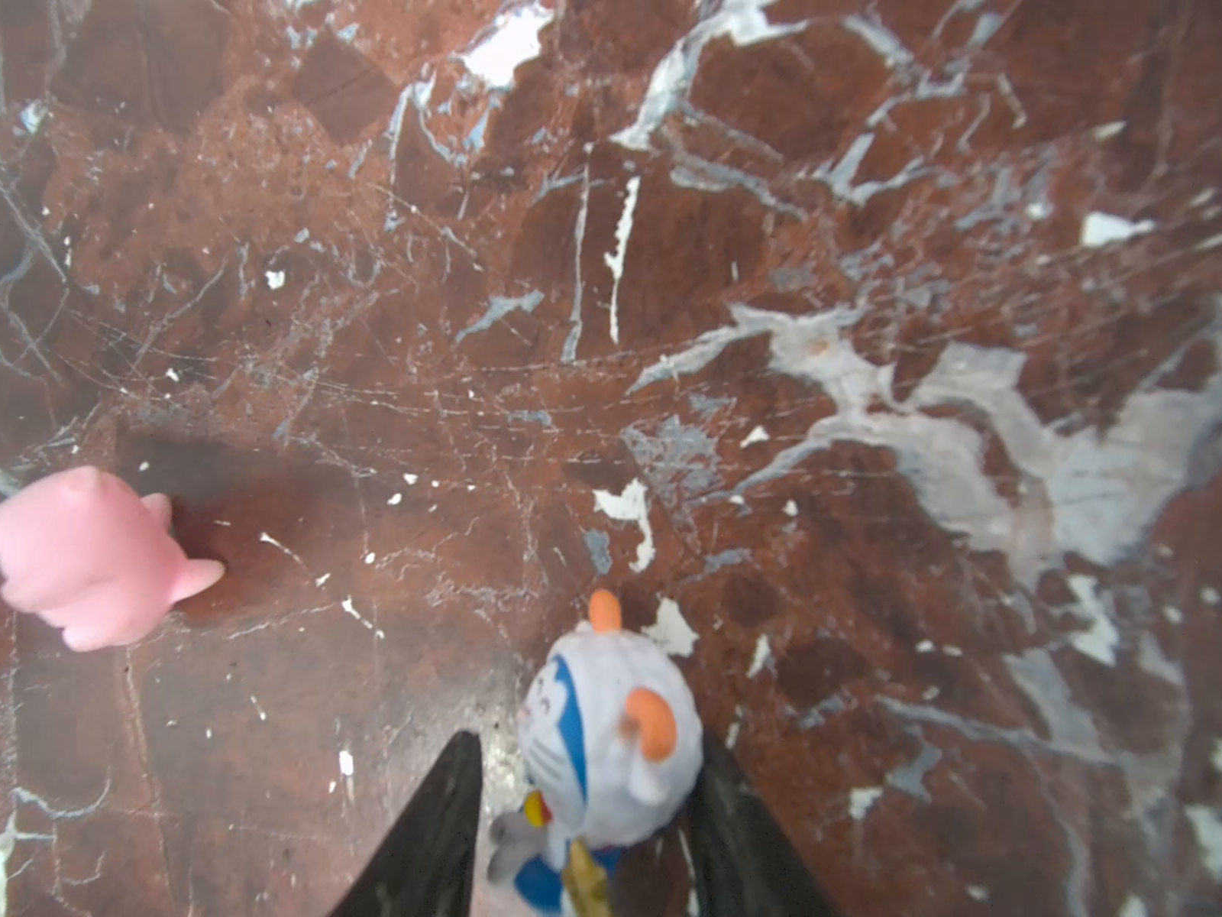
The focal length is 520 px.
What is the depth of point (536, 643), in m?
0.109
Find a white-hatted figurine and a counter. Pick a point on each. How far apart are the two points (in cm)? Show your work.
White-hatted figurine: at (608, 738), depth ≈ 7.6 cm
Counter: at (655, 318), depth ≈ 10.4 cm
Gap in the image plane ≈ 6.6 cm
Depth gap = 10.4 − 7.6 = 2.8 cm
Straight-line distance = √(gap in the image plane² + depth gap²) = √(6.6² + 2.8²) = 7.2 cm
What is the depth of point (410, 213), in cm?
12.3
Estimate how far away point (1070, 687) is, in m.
0.081
